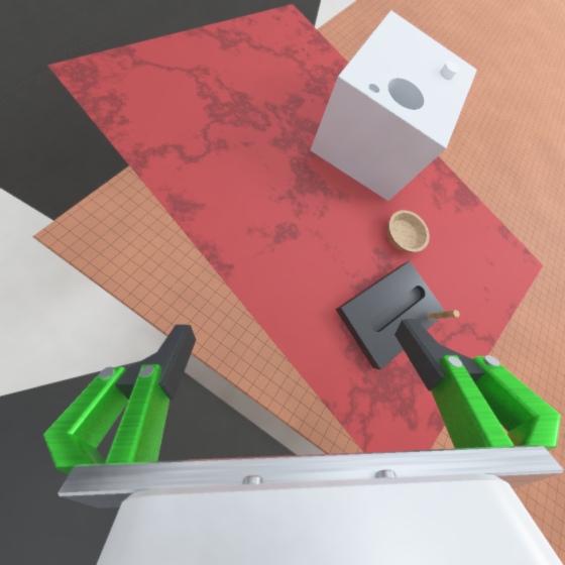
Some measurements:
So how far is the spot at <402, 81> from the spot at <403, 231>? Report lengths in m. 0.139
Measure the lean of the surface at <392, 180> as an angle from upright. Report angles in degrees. 0
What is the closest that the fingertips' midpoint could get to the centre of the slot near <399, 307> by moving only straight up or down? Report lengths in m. 0.124
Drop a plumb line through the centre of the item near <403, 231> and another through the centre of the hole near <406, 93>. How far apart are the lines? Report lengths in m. 0.107
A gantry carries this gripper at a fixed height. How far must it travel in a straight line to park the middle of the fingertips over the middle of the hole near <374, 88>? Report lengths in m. 0.217
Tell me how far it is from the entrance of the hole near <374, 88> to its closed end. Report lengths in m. 0.004
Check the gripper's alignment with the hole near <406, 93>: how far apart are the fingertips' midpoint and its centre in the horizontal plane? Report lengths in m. 0.234
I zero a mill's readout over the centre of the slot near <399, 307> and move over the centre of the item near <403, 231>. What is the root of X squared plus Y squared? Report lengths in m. 0.090
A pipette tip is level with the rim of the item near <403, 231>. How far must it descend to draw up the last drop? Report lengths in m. 0.009
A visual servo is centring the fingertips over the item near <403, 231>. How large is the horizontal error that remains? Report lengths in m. 0.184
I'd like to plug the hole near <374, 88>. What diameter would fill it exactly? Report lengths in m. 0.011
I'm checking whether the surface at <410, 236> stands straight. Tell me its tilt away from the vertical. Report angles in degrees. 90
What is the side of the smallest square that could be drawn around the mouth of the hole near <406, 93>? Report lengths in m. 0.037
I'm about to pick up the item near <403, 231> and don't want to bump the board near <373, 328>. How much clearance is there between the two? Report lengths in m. 0.011
